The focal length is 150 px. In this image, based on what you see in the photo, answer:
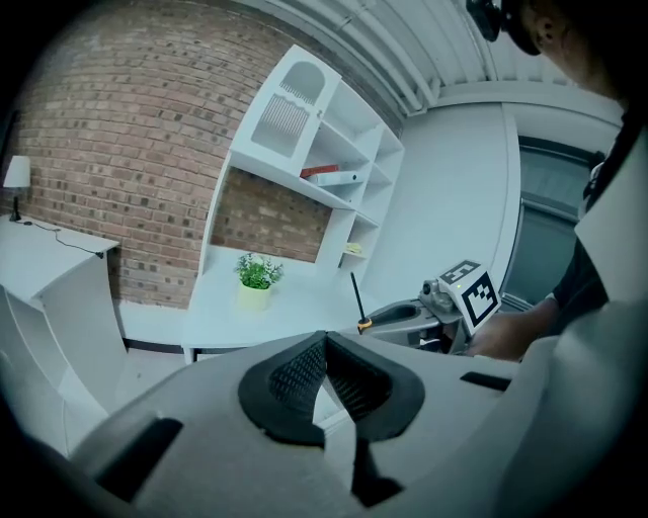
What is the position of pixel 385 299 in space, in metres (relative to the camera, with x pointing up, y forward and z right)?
(-0.363, 1.198, 0.507)

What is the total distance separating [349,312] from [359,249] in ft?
1.498

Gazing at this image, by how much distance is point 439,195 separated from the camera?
0.983 metres

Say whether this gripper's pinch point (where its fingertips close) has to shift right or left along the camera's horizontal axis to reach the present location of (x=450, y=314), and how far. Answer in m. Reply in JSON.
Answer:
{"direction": "right", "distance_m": 0.147}

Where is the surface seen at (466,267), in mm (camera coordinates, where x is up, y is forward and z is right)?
(-15, 165, 195)

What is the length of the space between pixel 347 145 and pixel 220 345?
1.020 m

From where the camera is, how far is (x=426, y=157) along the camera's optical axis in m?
1.084

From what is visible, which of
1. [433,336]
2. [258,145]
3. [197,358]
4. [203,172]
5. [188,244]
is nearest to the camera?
[433,336]

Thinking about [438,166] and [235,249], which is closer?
[235,249]

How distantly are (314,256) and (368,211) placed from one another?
0.531 meters

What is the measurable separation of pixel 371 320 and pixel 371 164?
36.71 inches

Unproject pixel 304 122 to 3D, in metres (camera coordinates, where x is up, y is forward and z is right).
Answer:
(0.591, 0.547, -0.088)

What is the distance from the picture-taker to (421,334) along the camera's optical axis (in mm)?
158

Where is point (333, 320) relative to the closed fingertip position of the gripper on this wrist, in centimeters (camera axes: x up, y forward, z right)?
(-20.9, 49.1, 3.1)

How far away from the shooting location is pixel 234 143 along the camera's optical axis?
1.423 feet

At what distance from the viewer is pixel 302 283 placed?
0.864 meters

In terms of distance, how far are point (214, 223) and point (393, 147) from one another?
4.387ft

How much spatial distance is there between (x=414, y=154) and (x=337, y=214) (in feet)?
3.468

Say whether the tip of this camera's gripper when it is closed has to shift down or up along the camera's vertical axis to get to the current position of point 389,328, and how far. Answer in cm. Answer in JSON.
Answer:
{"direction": "down", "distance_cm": 3.8}

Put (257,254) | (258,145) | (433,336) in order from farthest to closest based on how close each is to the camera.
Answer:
1. (257,254)
2. (258,145)
3. (433,336)

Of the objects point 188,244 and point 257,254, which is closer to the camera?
point 188,244

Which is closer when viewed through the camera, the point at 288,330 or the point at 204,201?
the point at 288,330

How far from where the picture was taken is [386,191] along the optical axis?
3.410 ft

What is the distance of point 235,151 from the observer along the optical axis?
45.0cm

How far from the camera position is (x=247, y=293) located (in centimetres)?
46.1

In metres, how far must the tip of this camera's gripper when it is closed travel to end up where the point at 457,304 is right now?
0.157

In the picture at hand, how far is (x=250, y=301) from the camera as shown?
0.466m
